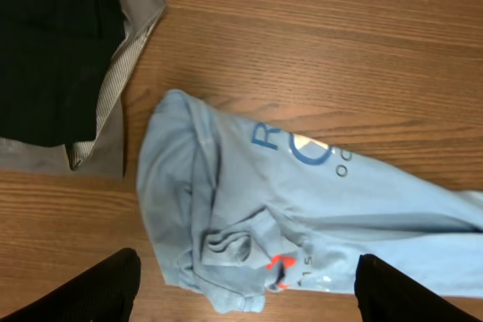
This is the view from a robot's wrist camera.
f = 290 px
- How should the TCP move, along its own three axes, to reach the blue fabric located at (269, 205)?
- Right by 0.026 metres, down by 0.134 metres and forward by 0.227 metres.
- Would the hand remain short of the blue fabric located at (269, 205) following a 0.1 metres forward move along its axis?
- Yes.
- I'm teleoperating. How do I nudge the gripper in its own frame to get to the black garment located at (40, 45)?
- Left by 0.147 metres, up by 0.056 metres and forward by 0.147 metres.
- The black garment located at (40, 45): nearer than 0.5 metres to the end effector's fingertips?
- Yes.
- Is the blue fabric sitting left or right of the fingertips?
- Right.
